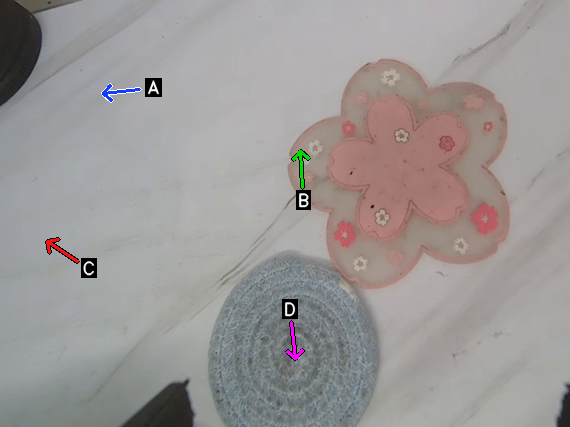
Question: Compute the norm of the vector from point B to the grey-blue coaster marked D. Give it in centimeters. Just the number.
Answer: 12.9

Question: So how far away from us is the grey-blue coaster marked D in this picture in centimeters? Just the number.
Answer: 25.4

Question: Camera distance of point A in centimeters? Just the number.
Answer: 36.3

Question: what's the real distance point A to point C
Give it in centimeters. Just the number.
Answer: 11.6

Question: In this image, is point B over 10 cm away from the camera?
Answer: yes

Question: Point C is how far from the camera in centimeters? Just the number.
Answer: 34.0

